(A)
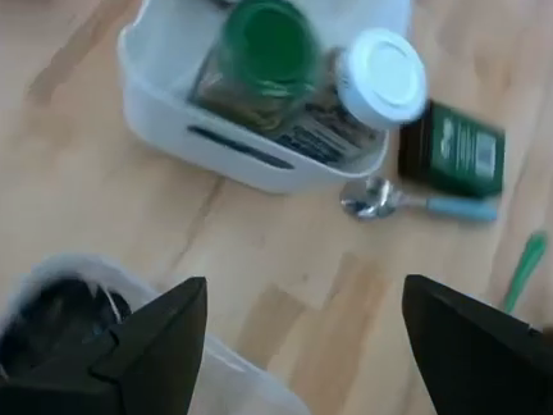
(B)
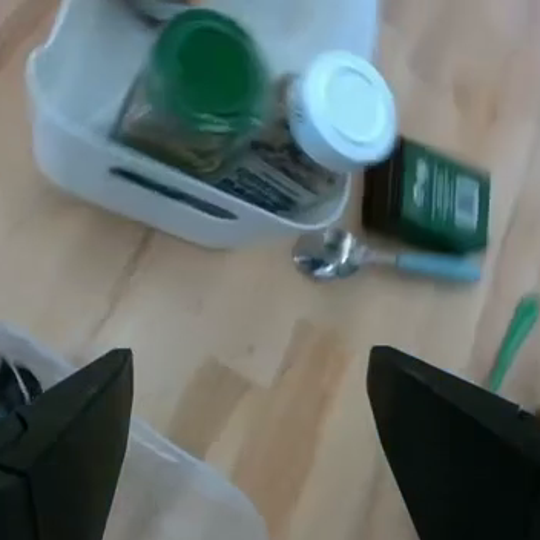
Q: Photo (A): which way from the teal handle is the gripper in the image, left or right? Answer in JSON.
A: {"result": "left"}
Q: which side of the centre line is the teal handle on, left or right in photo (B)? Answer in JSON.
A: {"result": "right"}
